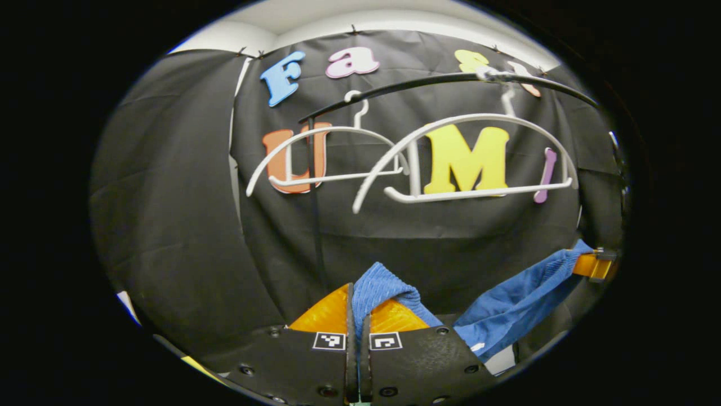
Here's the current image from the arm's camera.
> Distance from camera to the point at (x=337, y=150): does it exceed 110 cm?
No
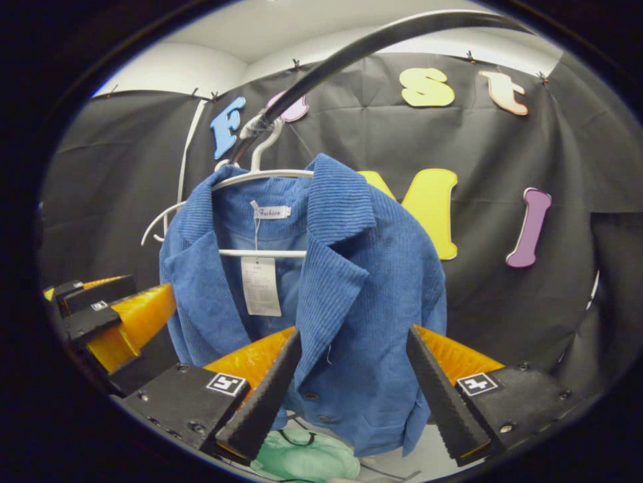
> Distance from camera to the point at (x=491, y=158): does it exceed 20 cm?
Yes
